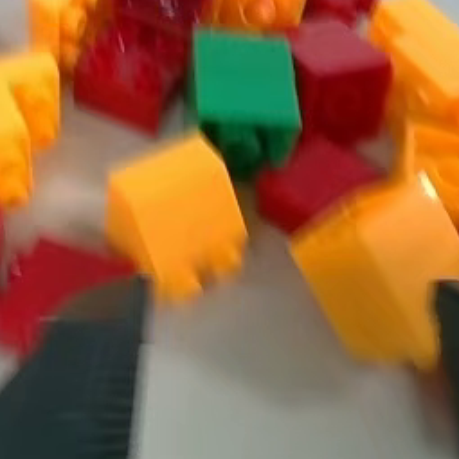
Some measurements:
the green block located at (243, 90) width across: 1.2 in
